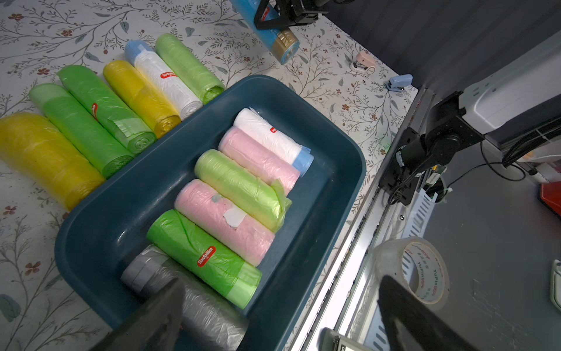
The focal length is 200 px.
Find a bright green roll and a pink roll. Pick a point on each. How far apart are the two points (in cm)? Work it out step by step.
Bright green roll: pixel (201, 81), depth ≈ 33.1 cm
Pink roll: pixel (238, 145), depth ≈ 30.1 cm
Offset across the image ≈ 12.6 cm
Depth offset = 33.1 - 30.1 = 3.0 cm
Straight-line distance = √(offset across the image² + depth offset²) = √(12.6² + 3.0²) = 13.0 cm
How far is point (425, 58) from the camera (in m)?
0.556
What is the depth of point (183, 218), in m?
0.247
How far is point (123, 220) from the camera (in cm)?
25.2
